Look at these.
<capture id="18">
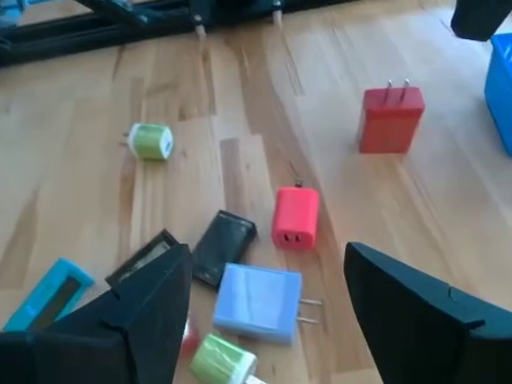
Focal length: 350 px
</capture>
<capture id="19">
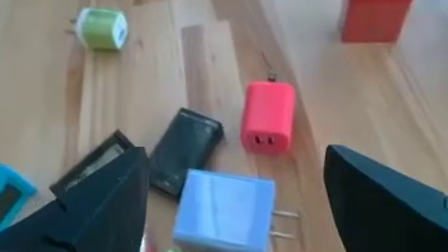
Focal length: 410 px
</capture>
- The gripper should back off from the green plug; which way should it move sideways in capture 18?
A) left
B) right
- B)
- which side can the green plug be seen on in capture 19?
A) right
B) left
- B)
